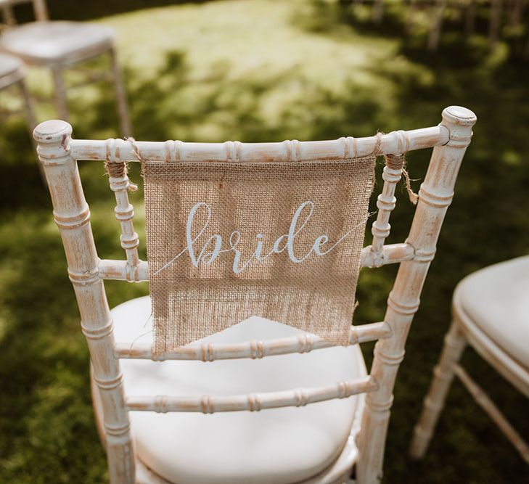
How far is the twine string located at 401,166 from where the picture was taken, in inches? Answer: 31.5 inches or so.
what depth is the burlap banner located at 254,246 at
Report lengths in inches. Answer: 32.6 inches.
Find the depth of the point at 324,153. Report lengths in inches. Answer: I'd estimate 30.2 inches.
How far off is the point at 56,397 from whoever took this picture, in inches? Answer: The depth is 59.9 inches.
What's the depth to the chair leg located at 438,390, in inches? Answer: Somewhere near 51.7 inches.
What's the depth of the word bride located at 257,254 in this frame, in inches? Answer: Depth: 32.8 inches.
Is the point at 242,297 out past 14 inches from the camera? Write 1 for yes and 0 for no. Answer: 1
